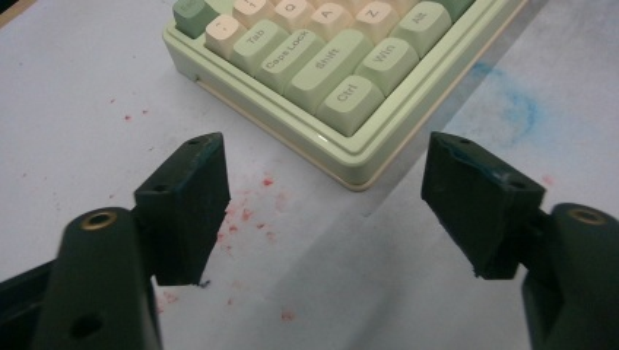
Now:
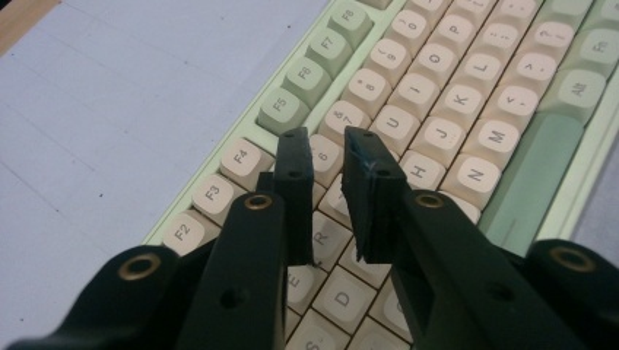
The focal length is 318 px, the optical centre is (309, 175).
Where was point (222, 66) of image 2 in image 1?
out of view
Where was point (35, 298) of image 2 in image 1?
[144, 45]
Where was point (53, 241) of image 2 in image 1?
[158, 17]
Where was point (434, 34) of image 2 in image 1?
out of view
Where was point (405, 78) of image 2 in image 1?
out of view
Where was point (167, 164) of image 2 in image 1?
out of view
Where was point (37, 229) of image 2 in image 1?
[147, 12]
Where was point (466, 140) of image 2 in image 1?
out of view
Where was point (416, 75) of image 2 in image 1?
out of view
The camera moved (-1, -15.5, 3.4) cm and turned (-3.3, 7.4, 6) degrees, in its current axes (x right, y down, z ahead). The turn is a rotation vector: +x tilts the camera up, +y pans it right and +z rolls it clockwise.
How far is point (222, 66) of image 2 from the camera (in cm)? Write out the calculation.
Same point in image 1: out of view, so can't triangulate
Depth by eye ≈ 20.5 cm
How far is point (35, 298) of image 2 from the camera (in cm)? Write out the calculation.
Same point in image 1: (144, 45)
Lens distortion: small
Without the rotation = (144, 45) rotated by (3.3, -7.4, -6) degrees = (67, 33)
Shift in y = 33 - 298 = -265 px
Pixels from centre = 33 - 175 = -142 px
Depth = (focal length · move down - pixels from centre · move ahead) / shift = (318 · (-15.5) - (-142) · 3.4) / (-265) = (-4929 - (-482.8)) / (-265) = -4446.2 / (-265) = 16.8 cm
